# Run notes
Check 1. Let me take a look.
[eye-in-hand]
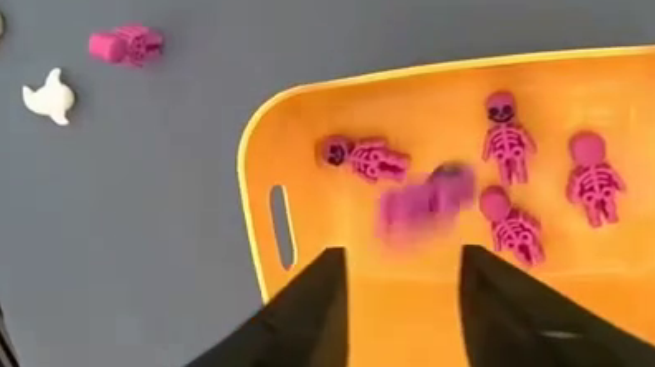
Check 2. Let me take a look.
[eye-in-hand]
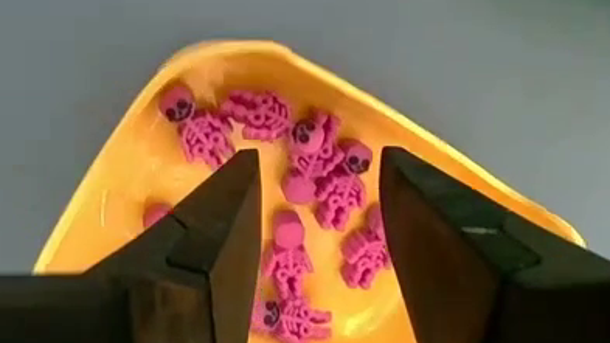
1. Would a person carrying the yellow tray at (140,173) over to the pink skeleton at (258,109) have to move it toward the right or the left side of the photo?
right
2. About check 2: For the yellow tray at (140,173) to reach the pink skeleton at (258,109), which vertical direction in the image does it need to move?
up
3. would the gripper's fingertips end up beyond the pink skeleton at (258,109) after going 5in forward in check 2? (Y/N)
Y
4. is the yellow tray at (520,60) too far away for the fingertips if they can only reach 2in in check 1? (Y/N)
Y
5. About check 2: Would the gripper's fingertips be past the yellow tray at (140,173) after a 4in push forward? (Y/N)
Y
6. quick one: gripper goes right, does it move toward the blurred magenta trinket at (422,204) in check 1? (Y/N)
Y
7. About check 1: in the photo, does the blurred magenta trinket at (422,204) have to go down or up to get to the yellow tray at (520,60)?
up
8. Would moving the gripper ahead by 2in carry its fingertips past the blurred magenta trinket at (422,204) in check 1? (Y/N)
N
